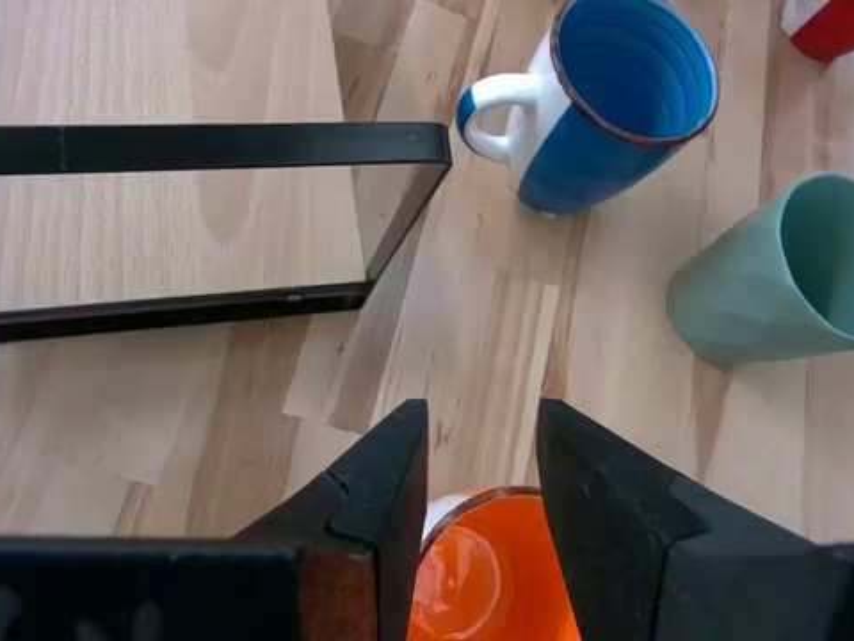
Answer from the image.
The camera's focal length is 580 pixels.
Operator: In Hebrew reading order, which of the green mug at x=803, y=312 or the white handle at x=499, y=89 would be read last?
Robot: the white handle
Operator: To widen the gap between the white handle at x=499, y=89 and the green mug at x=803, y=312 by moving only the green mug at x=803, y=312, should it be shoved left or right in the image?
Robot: right
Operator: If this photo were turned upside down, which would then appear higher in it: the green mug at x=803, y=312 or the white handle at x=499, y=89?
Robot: the green mug
